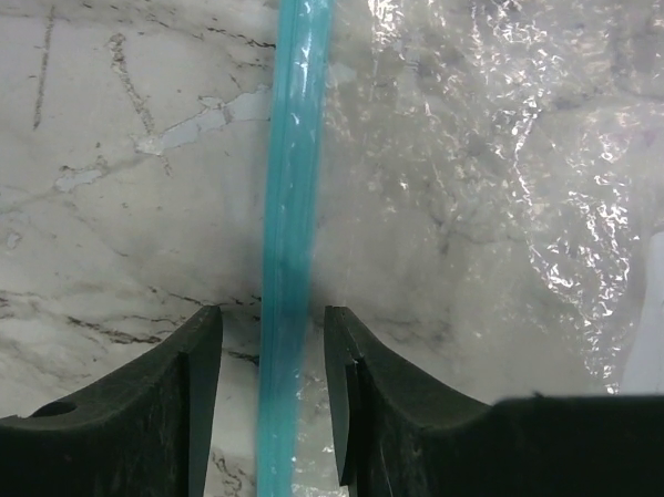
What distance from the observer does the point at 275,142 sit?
0.437 ft

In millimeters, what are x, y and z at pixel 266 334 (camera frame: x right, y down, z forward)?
(-22, 28, 156)

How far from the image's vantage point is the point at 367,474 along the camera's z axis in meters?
0.08

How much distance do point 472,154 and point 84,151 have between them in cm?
10.9

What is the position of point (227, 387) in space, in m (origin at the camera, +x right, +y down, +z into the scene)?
(-0.037, 0.049, 0.165)

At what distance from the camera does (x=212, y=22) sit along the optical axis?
12.0cm

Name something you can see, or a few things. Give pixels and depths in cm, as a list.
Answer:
- marble tabletop (22, 154): 12.8 cm

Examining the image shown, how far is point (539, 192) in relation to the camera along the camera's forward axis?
0.15 m

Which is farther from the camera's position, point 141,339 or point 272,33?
point 141,339

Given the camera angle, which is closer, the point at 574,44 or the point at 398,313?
the point at 574,44

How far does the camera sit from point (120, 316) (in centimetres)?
15.1

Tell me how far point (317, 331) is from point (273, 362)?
0.73 inches

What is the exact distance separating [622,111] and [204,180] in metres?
0.12

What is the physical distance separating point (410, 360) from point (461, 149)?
2.84 inches

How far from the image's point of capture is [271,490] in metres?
0.18

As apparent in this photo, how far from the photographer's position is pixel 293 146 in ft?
0.44

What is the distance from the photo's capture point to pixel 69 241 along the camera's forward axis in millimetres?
140
